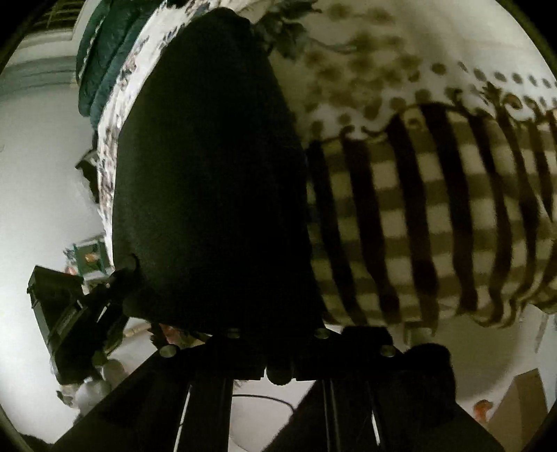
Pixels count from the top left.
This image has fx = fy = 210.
1. In this picture, how far from the camera is the surface at <94, 267>?
4.2 ft
2. In this picture, how far from the camera is the surface at <98, 219>?
4.9 ft
3. Distance between the surface at <98, 219> and the surface at <94, 267> please
1.7 ft
